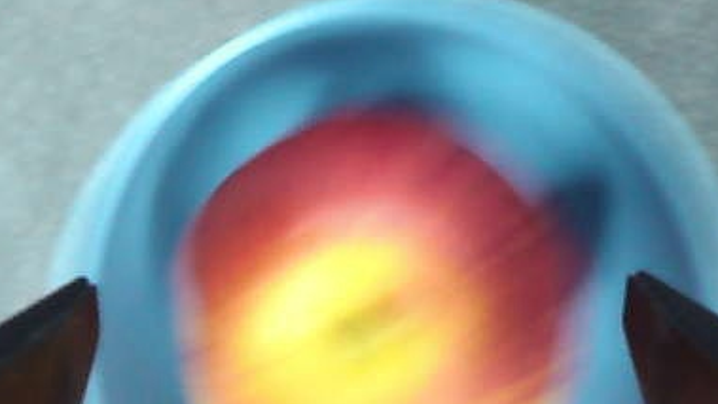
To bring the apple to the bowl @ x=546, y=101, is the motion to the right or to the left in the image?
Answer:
Right.
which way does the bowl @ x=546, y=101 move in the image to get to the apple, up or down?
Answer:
Down.
